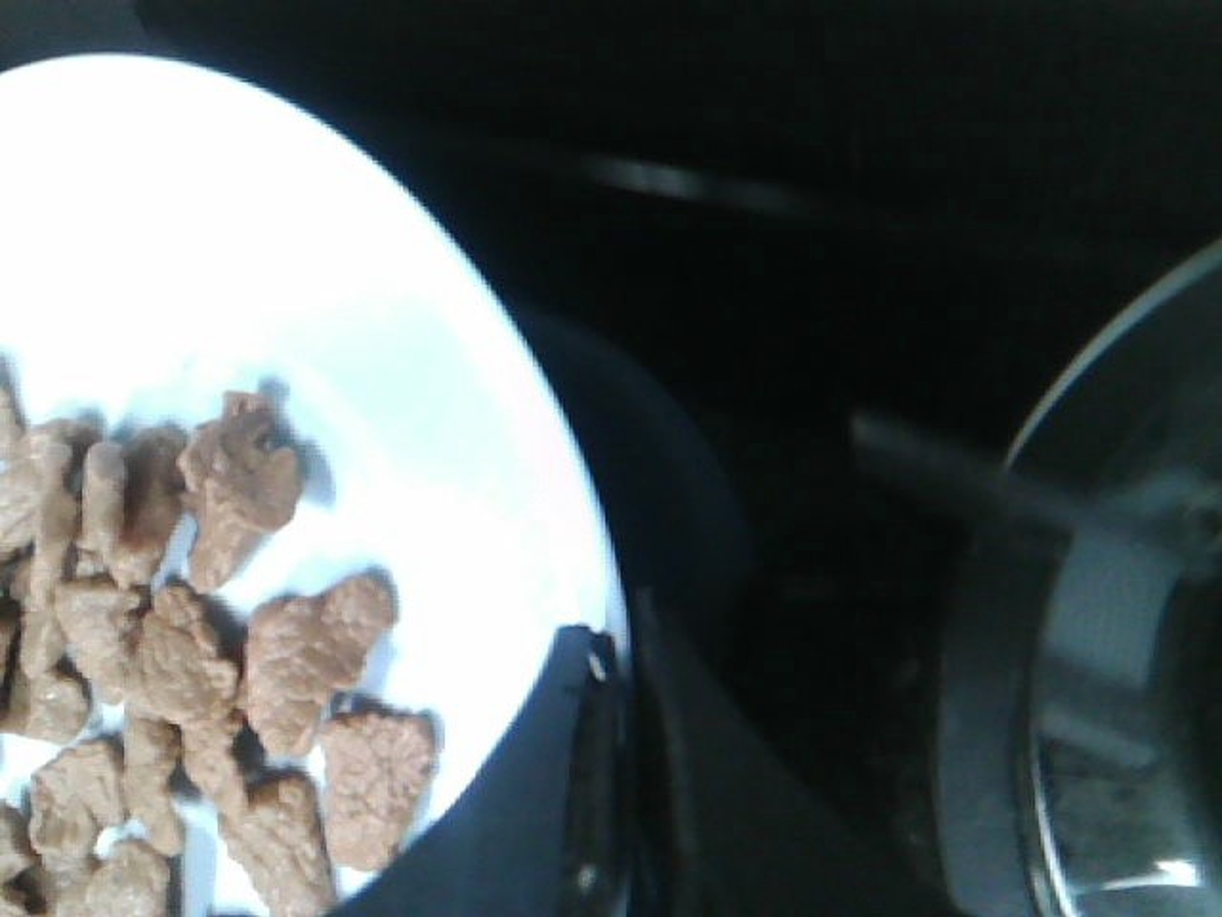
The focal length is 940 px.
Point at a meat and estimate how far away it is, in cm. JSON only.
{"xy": [308, 644], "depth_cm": 14.4}
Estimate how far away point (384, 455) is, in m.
0.14
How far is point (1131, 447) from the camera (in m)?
0.13
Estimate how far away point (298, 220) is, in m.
0.13
